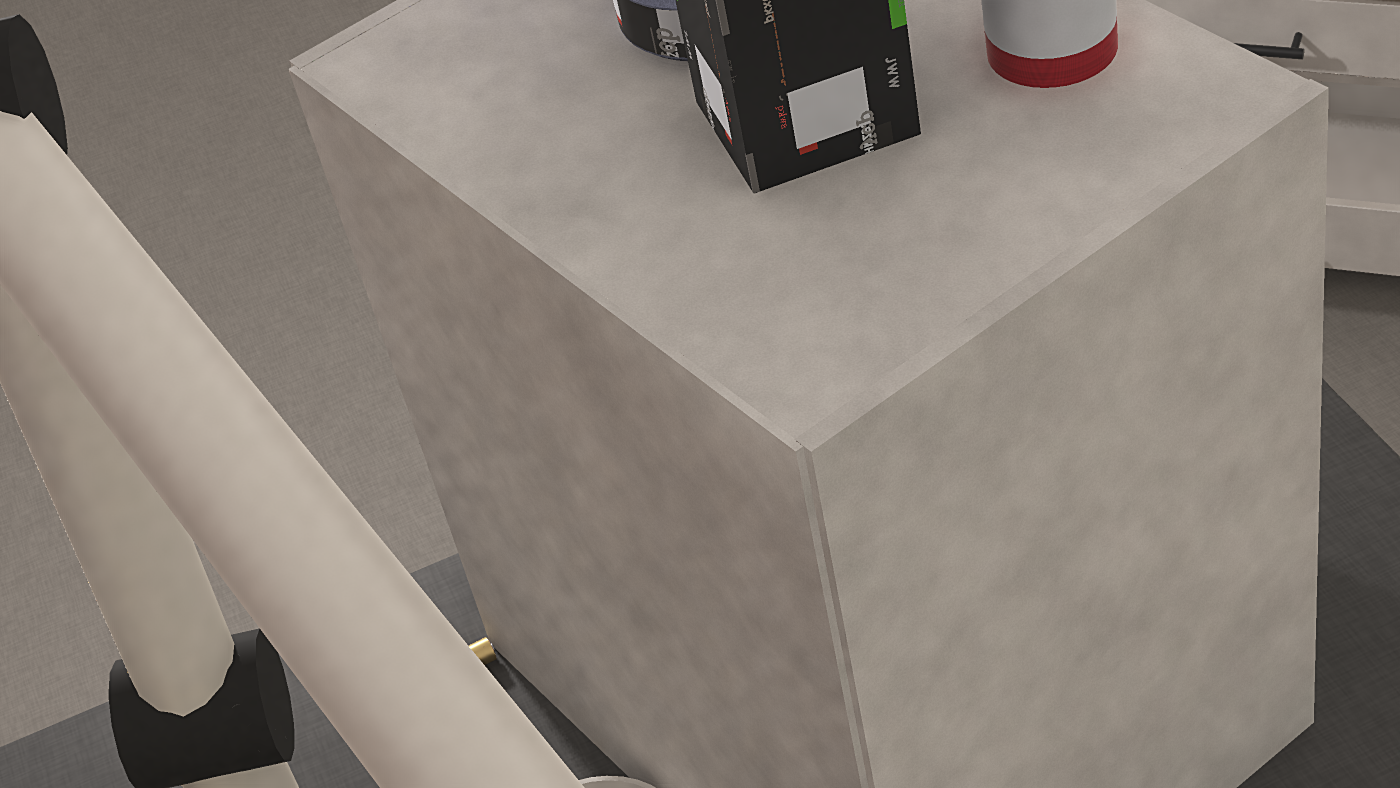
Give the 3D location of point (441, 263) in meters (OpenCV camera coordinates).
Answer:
(-0.116, -0.059, 1.051)

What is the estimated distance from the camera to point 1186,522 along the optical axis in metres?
1.038

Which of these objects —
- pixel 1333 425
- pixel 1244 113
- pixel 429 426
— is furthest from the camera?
pixel 1333 425

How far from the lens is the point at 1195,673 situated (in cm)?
111.3

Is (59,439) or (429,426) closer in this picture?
(59,439)

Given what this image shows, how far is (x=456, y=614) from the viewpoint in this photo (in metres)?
1.380

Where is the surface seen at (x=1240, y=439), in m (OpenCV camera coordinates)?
(0.239, 0.020, 1.033)

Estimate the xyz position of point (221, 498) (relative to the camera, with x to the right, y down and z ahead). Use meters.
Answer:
(-0.159, 0.035, 0.774)

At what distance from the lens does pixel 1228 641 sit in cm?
111.8

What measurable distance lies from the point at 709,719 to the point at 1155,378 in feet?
0.914

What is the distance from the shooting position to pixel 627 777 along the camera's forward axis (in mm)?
1231

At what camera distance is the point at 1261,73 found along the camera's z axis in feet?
3.137

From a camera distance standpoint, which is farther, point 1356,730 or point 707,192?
point 1356,730

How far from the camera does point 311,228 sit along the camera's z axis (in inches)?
118.86

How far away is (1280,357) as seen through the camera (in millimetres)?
1020

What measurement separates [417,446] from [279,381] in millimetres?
232

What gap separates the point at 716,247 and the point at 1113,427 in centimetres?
18.1

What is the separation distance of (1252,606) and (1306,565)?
0.038 metres

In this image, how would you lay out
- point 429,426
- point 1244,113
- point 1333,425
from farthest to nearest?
point 1333,425 → point 429,426 → point 1244,113

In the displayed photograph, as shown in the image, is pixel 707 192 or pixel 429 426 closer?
pixel 707 192

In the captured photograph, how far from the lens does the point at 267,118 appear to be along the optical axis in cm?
321.5

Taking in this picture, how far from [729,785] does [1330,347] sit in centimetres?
159.9

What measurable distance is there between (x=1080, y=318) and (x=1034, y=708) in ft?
0.684
